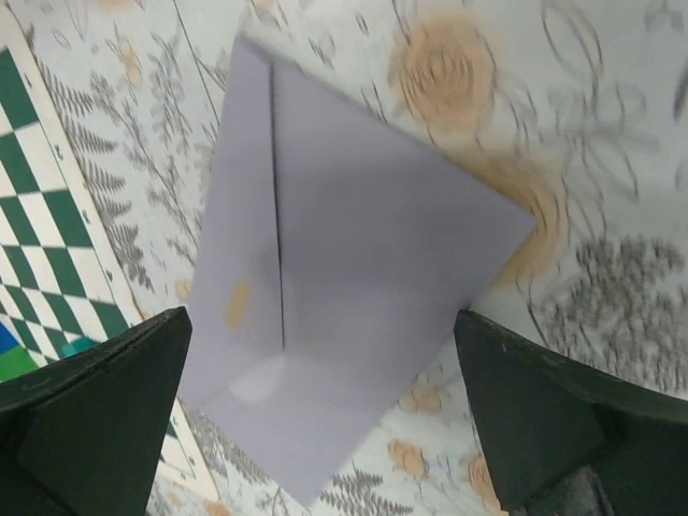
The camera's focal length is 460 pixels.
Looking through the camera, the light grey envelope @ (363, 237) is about 16.0 centimetres away.
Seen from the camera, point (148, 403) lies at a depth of 11.4 centimetres.
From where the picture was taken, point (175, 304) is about 24.7 centimetres away.
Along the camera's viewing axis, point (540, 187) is 12.3 centimetres out.
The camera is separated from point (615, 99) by 10.6 centimetres.
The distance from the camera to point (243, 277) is 20.5 centimetres.
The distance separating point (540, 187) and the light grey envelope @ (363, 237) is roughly 5.9 centimetres.
